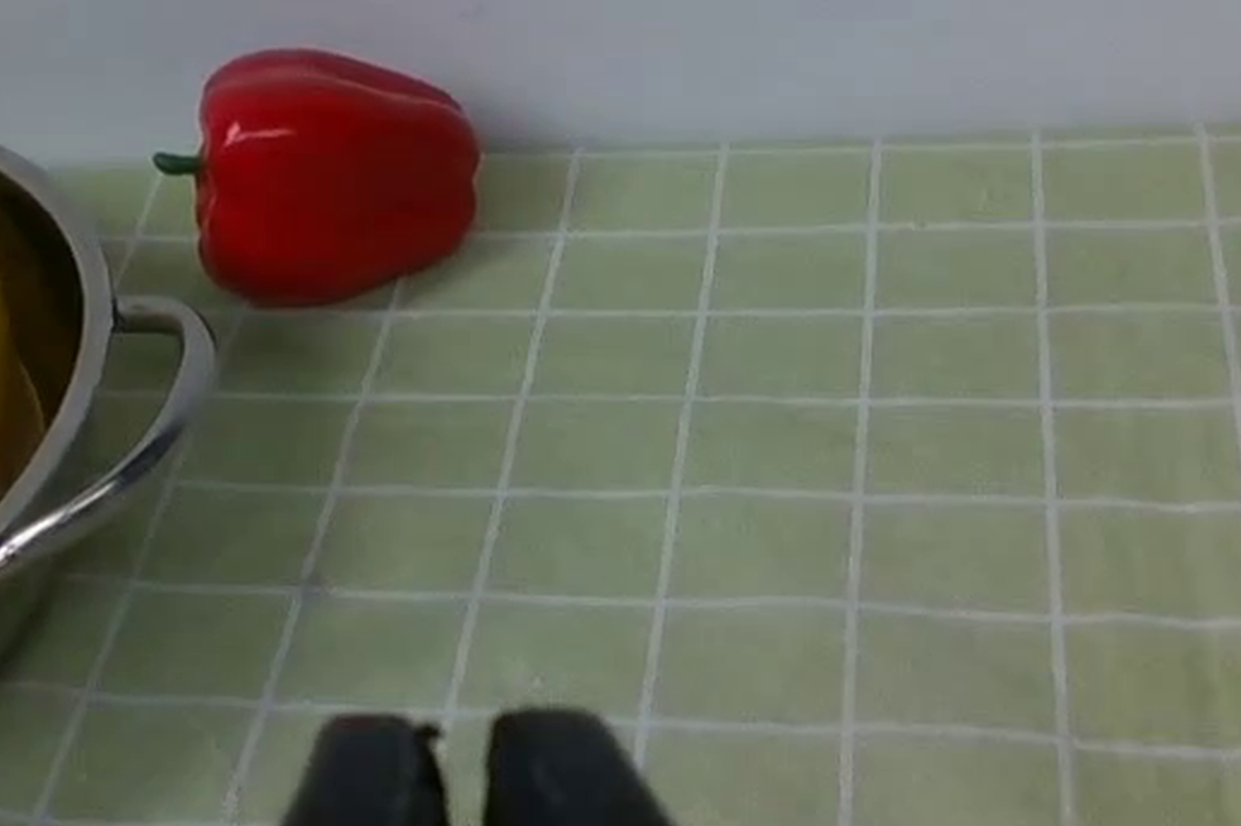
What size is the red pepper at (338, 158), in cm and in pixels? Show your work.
True size ≈ 8.9 cm
Endpoints: (196, 220), (459, 107)
Size in the image = √((459 − 196)² + (220 − 107)²) = 286 px
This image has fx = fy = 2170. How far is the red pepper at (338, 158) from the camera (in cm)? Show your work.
Depth = focal length × true size ÷ size in the image = 2170 × 8.9 ÷ 286 = 67.5 cm
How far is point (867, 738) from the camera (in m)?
0.512
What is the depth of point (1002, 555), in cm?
55.0
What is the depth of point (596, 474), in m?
0.600
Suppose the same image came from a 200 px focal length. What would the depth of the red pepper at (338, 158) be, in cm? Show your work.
Depth = focal length × true size ÷ size in the image = 200 × 8.9 ÷ 286 = 6.2 cm
